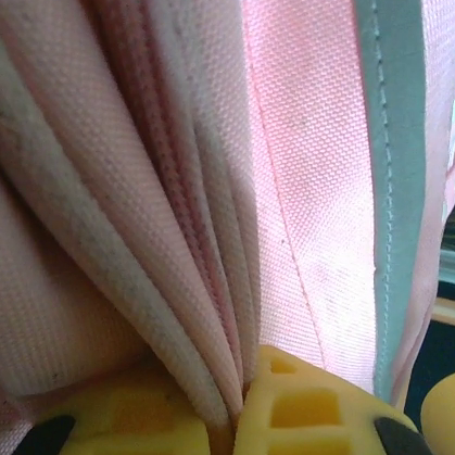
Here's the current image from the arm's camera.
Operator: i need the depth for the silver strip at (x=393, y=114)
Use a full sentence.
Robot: From the lens, the silver strip at (x=393, y=114) is about 90 mm away.
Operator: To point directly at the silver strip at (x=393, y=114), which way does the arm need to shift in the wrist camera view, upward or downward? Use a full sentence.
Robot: In the camera picture, the vertical way to aim at the silver strip at (x=393, y=114) is up.
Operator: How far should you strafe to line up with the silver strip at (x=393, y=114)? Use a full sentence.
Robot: The horizontal offset in the image from the tool tip to the silver strip at (x=393, y=114) is 38 mm to the right.
